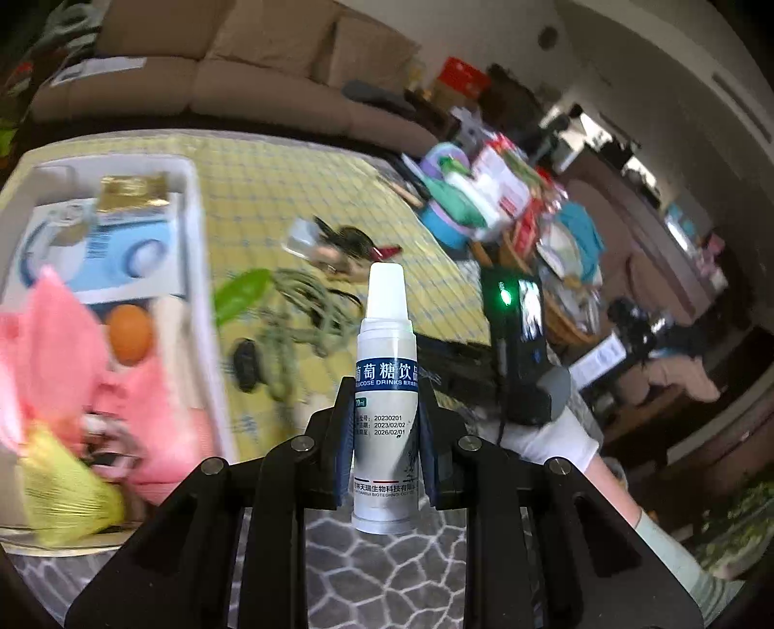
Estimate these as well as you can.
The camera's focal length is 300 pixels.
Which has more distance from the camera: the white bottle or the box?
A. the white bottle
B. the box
B
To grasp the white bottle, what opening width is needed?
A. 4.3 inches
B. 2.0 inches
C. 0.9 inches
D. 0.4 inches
C
